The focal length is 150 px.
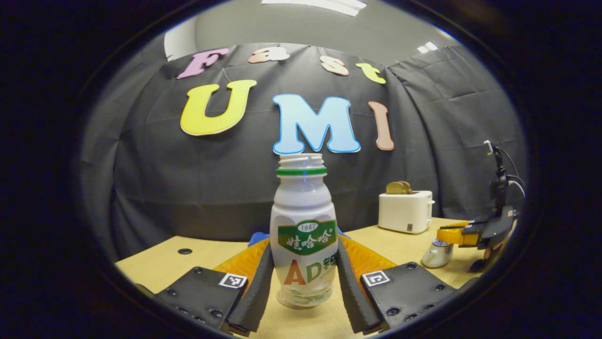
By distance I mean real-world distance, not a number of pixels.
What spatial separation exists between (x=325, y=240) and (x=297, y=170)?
0.219ft

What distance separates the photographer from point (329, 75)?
0.708m

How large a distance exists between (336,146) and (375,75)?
32.11 inches

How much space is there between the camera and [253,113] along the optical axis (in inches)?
22.53

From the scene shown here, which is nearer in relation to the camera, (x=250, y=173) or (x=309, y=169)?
(x=309, y=169)

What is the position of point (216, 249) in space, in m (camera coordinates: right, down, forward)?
(-0.316, 0.328, 0.426)

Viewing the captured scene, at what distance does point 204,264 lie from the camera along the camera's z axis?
30.5 centimetres

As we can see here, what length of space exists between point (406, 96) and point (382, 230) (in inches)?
40.42

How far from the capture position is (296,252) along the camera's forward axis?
0.103 meters

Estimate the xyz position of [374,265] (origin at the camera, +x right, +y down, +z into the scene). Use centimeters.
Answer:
(5.2, 7.5, 7.8)

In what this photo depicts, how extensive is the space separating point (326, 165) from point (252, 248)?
1.734 feet

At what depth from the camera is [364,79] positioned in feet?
2.549

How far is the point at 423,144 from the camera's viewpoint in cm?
74.5

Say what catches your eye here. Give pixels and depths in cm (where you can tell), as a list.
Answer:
- water bottle (304, 235)
- teapot (437, 253)
- table (404, 244): 36.2 cm
- white toaster (405, 211): 45.4 cm

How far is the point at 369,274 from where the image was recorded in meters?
0.064

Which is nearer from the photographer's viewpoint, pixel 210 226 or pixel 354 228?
pixel 210 226

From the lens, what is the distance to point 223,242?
50.0cm

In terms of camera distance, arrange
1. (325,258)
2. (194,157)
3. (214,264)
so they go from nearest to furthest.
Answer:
(325,258) → (214,264) → (194,157)
